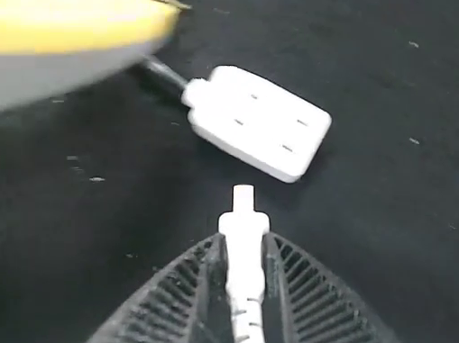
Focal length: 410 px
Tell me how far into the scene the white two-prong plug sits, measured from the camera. The distance between the camera and the white two-prong plug comes out to 126 millimeters.
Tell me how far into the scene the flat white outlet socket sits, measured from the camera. The distance between the camera and the flat white outlet socket comes out to 155 millimeters.
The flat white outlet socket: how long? In the real world, the longest dimension of the flat white outlet socket is about 58 millimeters.
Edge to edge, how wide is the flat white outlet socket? The span of the flat white outlet socket from edge to edge is 31 millimeters.
